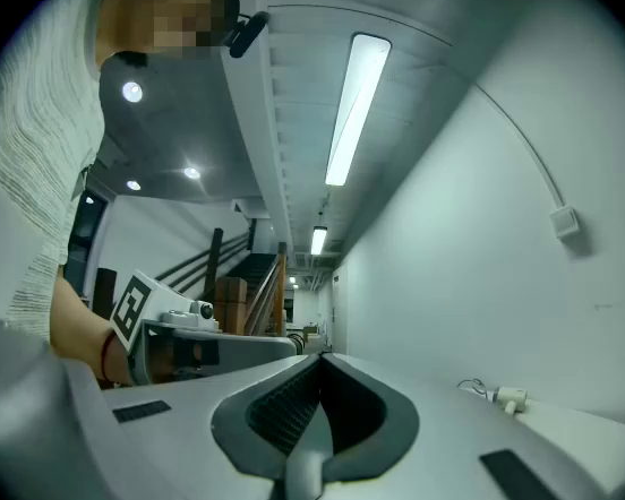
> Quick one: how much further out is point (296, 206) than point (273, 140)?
114 cm
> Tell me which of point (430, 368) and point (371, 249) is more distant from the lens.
point (371, 249)
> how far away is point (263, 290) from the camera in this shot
176 cm
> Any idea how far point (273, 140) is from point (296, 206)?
118 cm
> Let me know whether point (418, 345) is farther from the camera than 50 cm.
yep
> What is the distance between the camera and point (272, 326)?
253 cm
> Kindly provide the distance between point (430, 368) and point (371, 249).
141 cm
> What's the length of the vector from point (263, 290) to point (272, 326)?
111 cm
